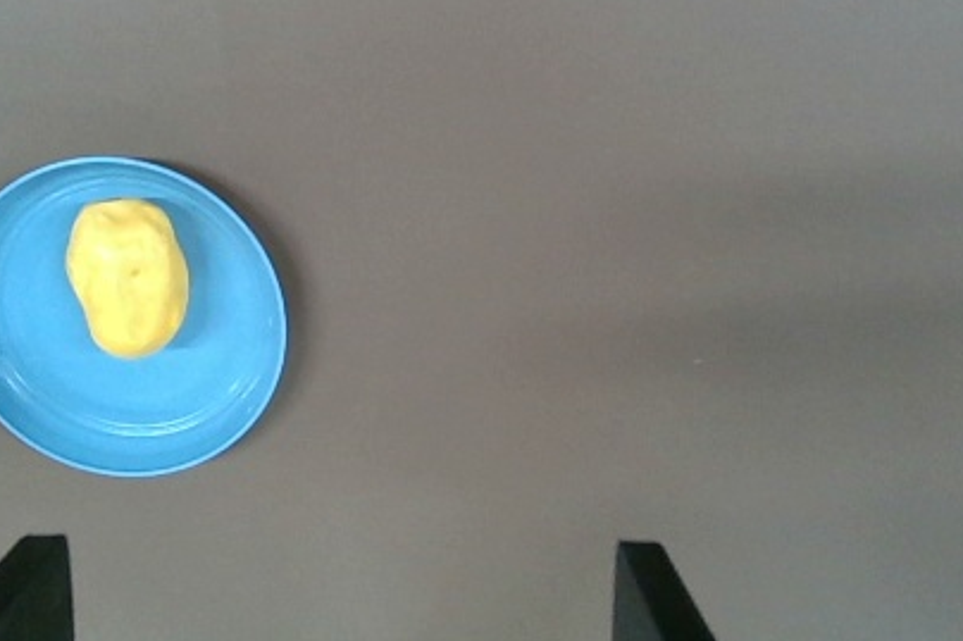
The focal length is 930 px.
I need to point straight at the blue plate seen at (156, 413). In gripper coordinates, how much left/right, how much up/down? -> The alignment correction needed for the blue plate seen at (156, 413) in the tool frame is 5.7 in left and 4.1 in down.
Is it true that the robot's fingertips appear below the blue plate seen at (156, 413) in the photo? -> Yes.
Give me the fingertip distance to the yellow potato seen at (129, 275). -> Straight-line range from the fingertips to the yellow potato seen at (129, 275): 14.3 in.
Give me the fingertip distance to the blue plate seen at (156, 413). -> Straight-line range from the fingertips to the blue plate seen at (156, 413): 17.2 in.
